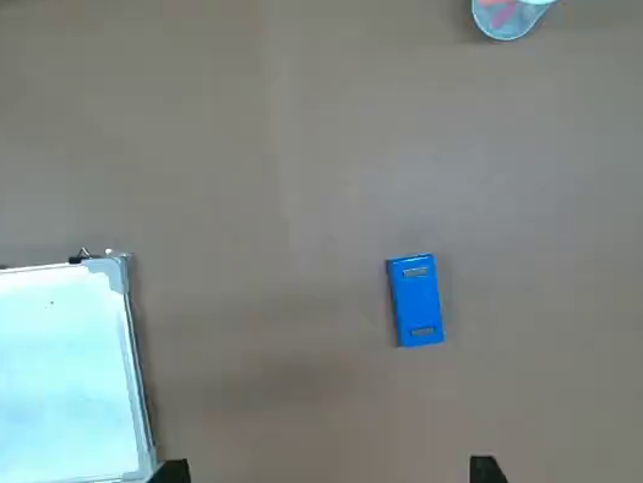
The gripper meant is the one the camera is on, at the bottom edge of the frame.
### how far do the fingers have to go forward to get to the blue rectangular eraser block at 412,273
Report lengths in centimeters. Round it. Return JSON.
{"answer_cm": 41}

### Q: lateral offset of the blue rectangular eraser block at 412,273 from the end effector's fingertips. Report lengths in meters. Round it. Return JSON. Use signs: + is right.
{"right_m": 0.07}

